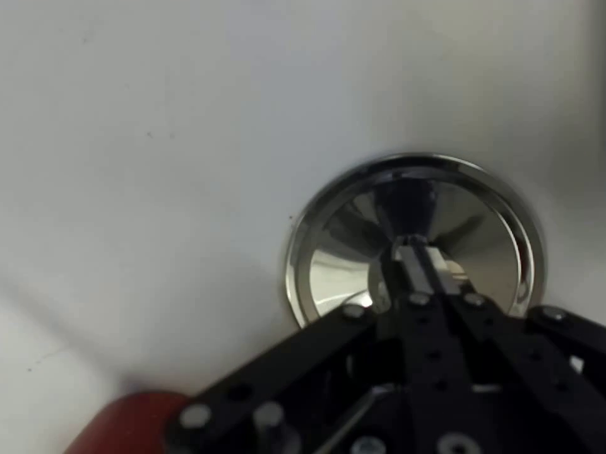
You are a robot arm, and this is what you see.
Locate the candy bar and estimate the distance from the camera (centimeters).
No candy bar in view
